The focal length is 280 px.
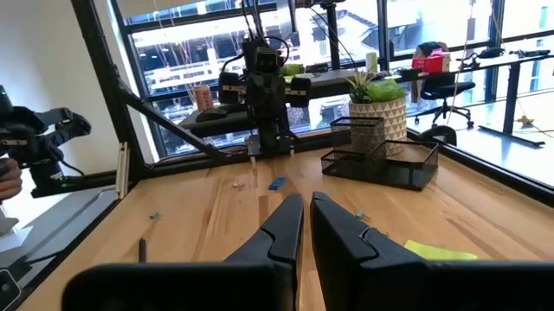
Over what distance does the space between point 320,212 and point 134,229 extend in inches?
20.12

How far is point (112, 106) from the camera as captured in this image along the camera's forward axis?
68.4 cm

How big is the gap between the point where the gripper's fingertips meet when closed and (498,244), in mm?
349

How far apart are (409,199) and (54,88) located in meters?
3.36

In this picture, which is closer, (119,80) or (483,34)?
(119,80)

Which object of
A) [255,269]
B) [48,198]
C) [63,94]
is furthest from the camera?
[63,94]

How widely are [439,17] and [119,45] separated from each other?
3.89 metres

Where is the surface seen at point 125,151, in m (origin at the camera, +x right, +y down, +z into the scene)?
(-0.396, -0.012, 0.707)

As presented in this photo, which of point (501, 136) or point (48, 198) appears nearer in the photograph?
point (48, 198)

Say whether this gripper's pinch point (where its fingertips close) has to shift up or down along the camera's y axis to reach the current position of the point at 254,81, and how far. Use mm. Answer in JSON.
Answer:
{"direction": "up", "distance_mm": 168}

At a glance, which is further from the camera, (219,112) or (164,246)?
(219,112)

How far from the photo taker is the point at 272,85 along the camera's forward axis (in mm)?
559

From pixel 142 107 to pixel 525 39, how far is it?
477.6 centimetres

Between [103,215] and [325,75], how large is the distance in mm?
960

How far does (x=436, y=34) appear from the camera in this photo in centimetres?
357.2

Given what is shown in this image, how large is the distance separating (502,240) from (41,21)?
352.8 cm

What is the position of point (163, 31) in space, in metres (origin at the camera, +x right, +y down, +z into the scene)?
(-1.433, -1.497, 3.365)

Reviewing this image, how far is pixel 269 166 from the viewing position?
705mm

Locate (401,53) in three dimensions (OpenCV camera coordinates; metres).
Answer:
(1.517, -1.327, 3.614)

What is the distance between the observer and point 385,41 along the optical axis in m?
3.49

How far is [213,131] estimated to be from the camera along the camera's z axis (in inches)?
41.27

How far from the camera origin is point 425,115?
144.44 inches

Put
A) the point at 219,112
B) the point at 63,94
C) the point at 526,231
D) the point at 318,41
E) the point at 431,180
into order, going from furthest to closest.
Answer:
the point at 318,41
the point at 63,94
the point at 219,112
the point at 431,180
the point at 526,231

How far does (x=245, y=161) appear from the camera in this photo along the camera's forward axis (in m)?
0.76

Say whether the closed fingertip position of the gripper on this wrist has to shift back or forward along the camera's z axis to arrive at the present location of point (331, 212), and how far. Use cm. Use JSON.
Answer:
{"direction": "back", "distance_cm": 2.2}

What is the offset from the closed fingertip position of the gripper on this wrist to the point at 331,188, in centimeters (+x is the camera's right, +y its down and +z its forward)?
(8.1, 4.3, 43.0)

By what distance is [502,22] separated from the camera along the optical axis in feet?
11.78
